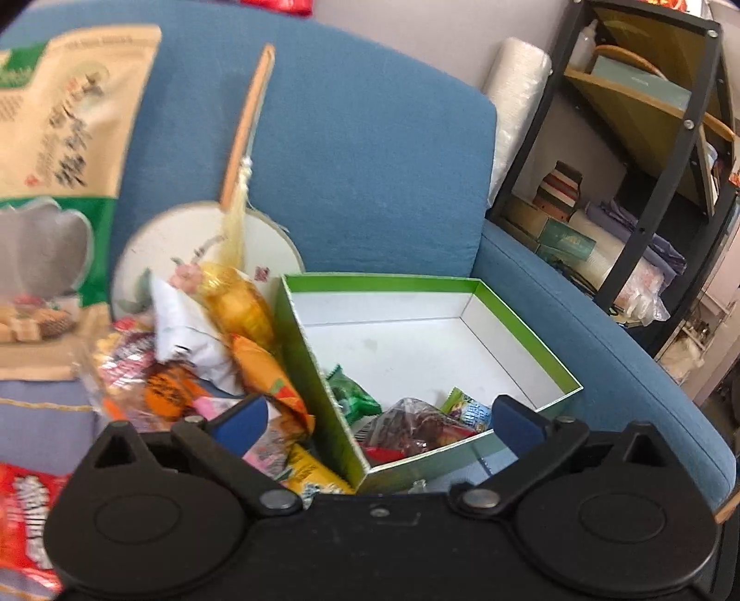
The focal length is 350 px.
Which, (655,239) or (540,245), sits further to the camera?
(655,239)

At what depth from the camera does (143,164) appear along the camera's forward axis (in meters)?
0.22

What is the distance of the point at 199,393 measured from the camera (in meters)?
0.21

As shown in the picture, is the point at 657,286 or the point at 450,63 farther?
the point at 657,286

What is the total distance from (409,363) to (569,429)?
30.3 centimetres

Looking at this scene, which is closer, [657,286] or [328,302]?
[328,302]

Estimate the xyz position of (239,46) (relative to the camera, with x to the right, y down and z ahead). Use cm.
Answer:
(-12.9, -25.0, 22.6)

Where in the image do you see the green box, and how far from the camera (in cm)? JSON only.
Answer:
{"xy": [520, 327], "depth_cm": 40.9}

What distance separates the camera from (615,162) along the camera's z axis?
0.70m

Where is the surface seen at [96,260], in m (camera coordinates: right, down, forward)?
(-0.228, -0.046, 0.206)

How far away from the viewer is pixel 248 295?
265mm

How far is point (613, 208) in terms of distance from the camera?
63.4 centimetres

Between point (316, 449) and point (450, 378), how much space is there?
0.624 feet

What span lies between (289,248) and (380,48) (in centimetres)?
24.9

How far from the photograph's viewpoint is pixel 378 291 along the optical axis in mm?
394

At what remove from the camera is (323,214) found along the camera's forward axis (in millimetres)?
335

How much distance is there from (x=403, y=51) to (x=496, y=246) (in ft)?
0.99

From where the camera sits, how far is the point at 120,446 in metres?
0.07
